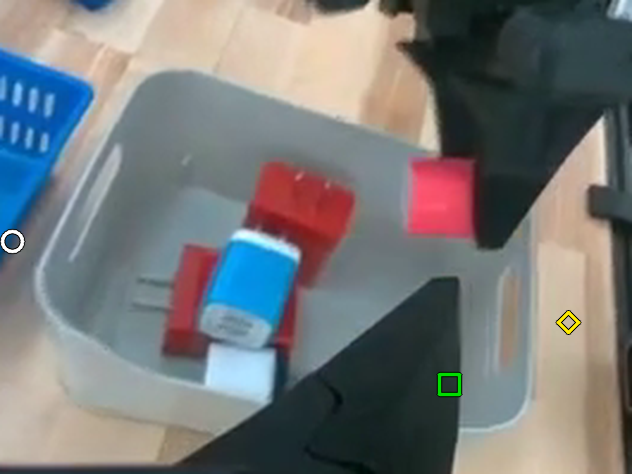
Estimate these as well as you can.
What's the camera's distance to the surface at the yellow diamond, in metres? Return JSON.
{"value_m": 0.448}
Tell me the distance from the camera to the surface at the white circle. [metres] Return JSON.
{"value_m": 0.393}
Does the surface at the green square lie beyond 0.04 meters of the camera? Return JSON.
{"value": true}
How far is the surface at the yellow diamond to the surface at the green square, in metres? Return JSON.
{"value_m": 0.386}
